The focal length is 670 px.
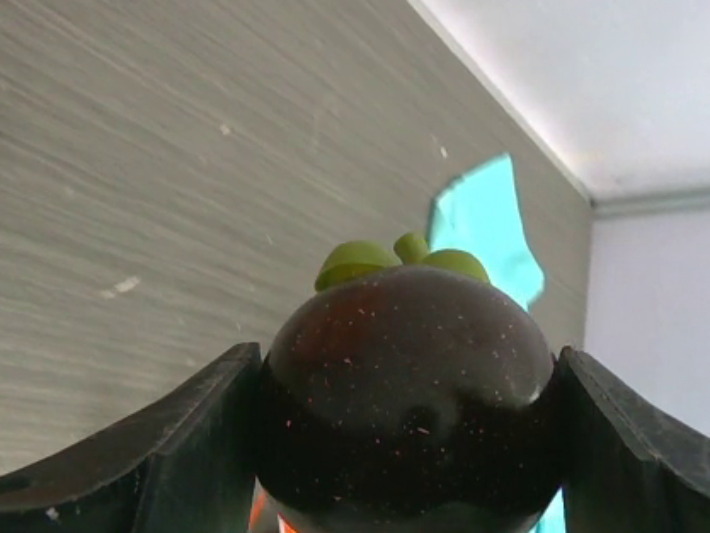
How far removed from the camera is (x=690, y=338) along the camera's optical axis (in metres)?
0.854

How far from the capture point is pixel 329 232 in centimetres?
50.5

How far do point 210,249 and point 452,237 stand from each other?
0.893ft

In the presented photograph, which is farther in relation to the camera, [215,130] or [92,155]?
[215,130]

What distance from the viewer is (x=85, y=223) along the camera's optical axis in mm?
359

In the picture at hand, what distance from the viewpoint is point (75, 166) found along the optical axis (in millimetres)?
357

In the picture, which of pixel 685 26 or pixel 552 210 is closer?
pixel 685 26

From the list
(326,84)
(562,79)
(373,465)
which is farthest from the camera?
(562,79)

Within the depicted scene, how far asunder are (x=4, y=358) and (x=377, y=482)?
0.888 ft

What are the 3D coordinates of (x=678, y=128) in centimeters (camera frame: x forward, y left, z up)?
(77.1, -38.7, 16.6)

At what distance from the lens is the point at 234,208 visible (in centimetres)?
43.5

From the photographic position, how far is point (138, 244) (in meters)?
0.381

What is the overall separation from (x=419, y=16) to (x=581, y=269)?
17.49 inches

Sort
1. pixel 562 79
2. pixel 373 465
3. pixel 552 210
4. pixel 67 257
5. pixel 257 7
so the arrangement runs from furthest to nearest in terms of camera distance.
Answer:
pixel 552 210 → pixel 562 79 → pixel 257 7 → pixel 67 257 → pixel 373 465

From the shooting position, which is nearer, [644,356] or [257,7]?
[257,7]

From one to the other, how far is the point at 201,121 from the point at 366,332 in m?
0.333

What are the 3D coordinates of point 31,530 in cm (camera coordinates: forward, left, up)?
(5.9, 2.8, -2.3)

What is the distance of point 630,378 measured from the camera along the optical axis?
0.886 metres

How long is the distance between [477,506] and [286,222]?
1.226ft

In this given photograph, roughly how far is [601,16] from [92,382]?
540 millimetres

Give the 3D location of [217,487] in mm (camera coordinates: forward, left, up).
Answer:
(111, 23, -37)

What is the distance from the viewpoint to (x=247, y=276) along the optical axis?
44.0 cm

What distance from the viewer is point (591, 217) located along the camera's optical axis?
94.3cm
